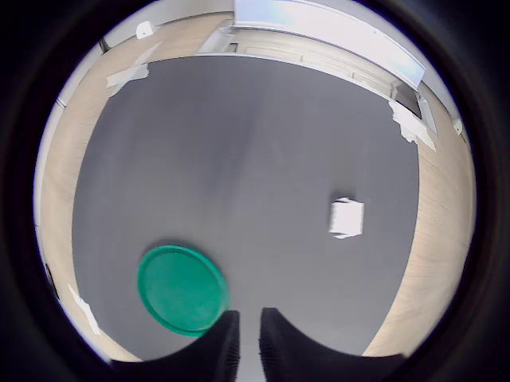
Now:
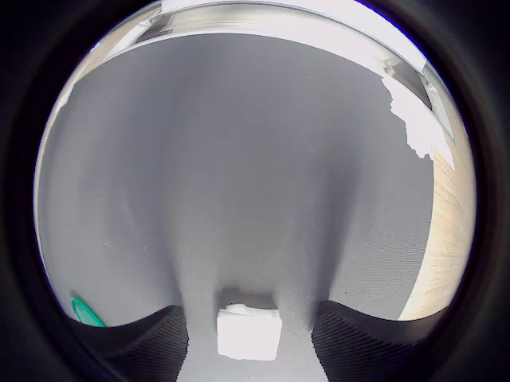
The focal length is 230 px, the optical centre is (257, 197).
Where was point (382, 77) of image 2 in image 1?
[388, 101]
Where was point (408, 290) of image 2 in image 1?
[415, 211]
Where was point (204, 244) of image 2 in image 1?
[324, 169]
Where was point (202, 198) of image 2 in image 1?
[322, 149]
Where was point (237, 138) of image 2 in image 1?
[333, 126]
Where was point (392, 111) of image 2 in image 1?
[393, 118]
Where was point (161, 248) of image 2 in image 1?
[302, 172]
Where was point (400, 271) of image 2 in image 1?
[407, 196]
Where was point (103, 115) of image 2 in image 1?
[241, 98]
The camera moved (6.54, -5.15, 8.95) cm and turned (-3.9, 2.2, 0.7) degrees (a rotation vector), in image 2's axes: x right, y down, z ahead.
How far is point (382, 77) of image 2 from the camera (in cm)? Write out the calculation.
Same point in image 1: (388, 101)
Lens distortion: too large to triangulate
Estimated depth ≈ 8.8 cm
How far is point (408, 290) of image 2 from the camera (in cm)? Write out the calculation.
Same point in image 1: (415, 211)
Lens distortion: too large to triangulate
Estimated depth ≈ 8.0 cm
